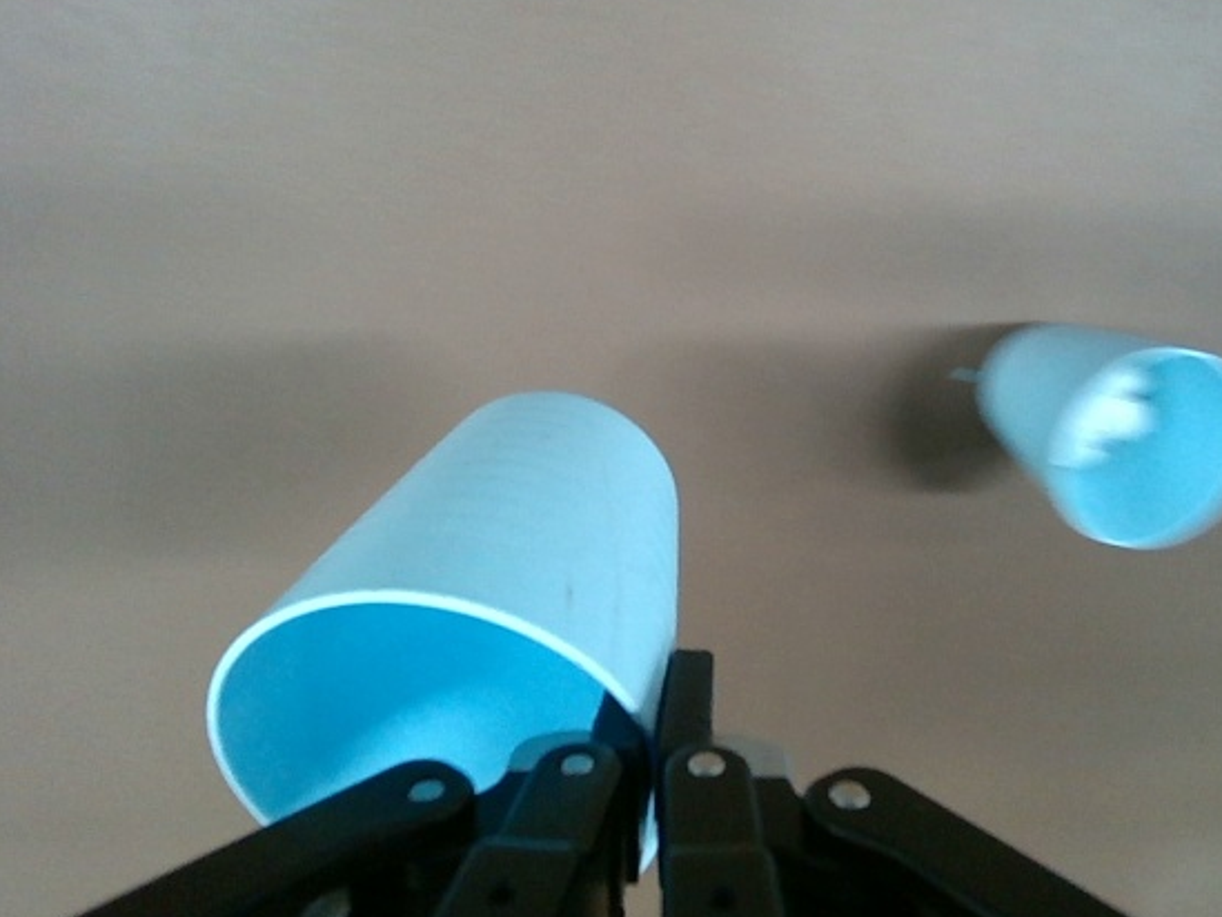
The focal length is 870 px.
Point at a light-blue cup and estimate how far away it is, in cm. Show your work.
Location: (1138, 432)
Opposite edges: (1092, 537), (1138, 337)
Size in pixels = √((1138 - 1092)² + (537 - 337)²) = 205 px
Actual size ≈ 7.7 cm
Depth = focal length × actual size / size in pixels = 870 × 7.7 / 205 = 32.7 cm
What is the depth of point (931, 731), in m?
0.435
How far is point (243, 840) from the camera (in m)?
0.100
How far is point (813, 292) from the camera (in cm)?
35.0
